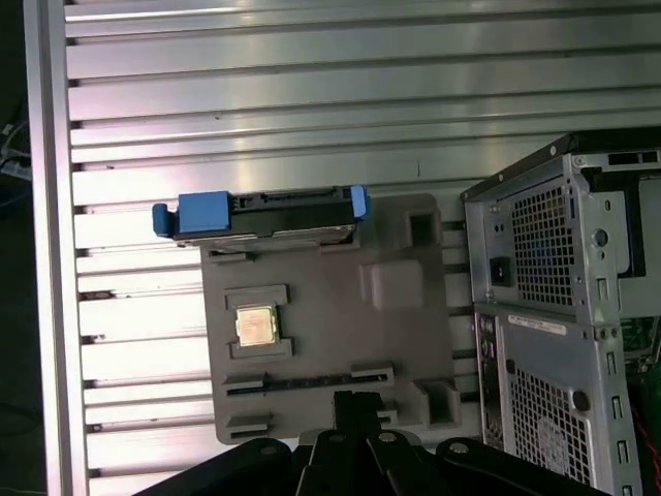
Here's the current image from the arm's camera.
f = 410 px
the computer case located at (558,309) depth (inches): 10.2
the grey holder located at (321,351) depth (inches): 14.4
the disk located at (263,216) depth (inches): 8.8
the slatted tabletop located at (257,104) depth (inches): 15.0
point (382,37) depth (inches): 15.2
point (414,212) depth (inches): 13.2
